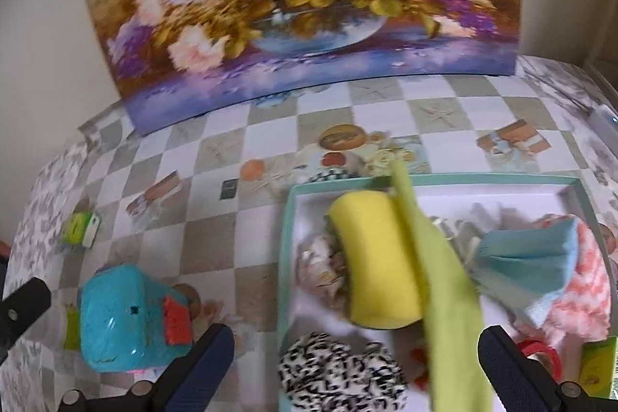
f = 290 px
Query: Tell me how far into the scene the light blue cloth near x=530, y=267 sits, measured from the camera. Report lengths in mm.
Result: Approximately 171 mm.
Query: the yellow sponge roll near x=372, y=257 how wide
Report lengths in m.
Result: Approximately 0.048 m.
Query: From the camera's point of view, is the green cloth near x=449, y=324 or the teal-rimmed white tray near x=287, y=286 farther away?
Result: The teal-rimmed white tray.
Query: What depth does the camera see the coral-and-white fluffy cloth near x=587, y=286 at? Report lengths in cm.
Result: Approximately 15.8 cm.
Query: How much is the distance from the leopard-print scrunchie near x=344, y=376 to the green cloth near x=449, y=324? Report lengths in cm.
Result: Approximately 7.6 cm.
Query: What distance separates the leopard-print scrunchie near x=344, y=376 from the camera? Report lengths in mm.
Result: Approximately 172 mm.
